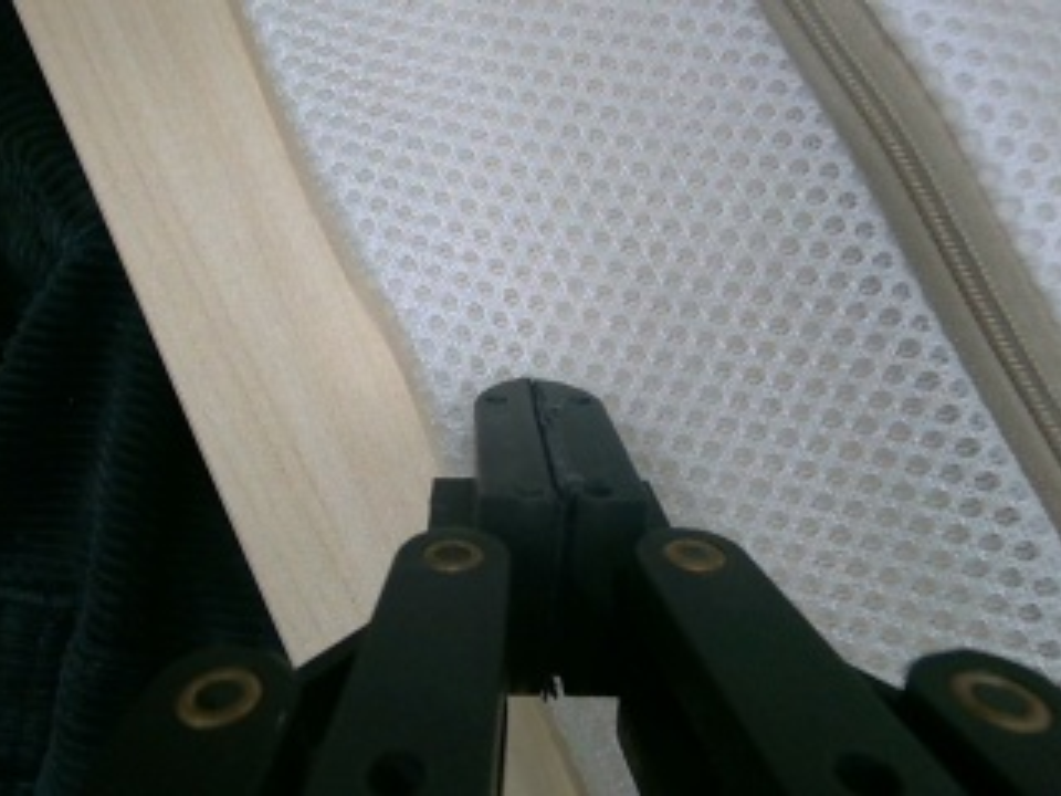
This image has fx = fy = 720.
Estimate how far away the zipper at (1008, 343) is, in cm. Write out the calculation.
Real span ~ 1.4 cm
Edges: (967, 367), (1054, 318)
Apparent span = sqrt((1054 - 967)**2 + (367 - 318)**2) = 100 px
Depth = focal length * real span / apparent span = 720 * 1.4 / 100 = 10.1 cm
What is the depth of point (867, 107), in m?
0.107
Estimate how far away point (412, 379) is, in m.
0.115
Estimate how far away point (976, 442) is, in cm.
10.2
